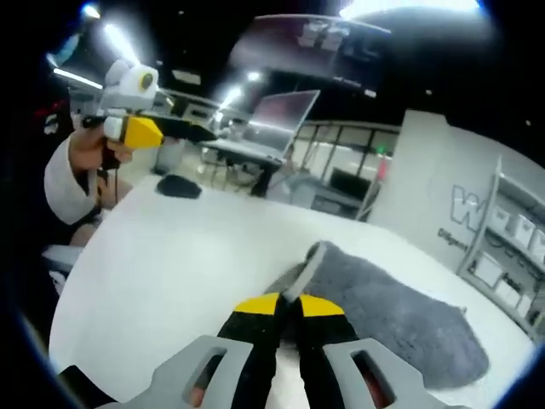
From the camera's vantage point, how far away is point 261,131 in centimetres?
60.7

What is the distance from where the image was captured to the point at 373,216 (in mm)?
2640

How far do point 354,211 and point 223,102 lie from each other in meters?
4.233

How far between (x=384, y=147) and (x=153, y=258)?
13.167 feet

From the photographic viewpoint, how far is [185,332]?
0.325ft

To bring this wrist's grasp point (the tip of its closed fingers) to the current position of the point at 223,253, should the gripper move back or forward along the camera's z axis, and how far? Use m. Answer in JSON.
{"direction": "forward", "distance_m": 0.094}

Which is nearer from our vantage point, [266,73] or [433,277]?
[433,277]

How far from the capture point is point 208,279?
16.8 centimetres

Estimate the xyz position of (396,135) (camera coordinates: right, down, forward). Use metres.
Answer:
(2.293, -1.558, 2.961)

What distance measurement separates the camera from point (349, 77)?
412 mm

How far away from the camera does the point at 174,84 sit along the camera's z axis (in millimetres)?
3131

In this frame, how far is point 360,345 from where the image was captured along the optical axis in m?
0.053

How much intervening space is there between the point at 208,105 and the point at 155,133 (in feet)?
16.715

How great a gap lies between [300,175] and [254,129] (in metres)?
1.769

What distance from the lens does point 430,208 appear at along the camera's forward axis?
1964 millimetres

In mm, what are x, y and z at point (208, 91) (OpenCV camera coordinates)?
(-2013, -3165, 3673)

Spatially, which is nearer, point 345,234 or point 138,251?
point 138,251

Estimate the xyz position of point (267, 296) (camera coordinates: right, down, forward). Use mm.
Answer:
(-10, 51, 100)

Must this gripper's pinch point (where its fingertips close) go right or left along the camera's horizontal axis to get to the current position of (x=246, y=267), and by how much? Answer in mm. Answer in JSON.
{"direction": "left", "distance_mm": 58}

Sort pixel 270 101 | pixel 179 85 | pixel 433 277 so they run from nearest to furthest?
1. pixel 433 277
2. pixel 270 101
3. pixel 179 85

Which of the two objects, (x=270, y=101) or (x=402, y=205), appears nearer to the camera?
(x=270, y=101)

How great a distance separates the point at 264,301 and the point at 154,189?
1.180ft

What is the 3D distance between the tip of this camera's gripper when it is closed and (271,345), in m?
0.072

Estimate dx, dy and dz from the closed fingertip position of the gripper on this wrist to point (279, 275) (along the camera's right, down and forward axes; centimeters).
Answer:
(-1.8, 2.6, 9.4)

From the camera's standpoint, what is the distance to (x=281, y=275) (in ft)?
0.729

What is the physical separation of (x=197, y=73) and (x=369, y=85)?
14.747ft

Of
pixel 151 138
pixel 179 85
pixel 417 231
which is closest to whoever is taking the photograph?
pixel 151 138
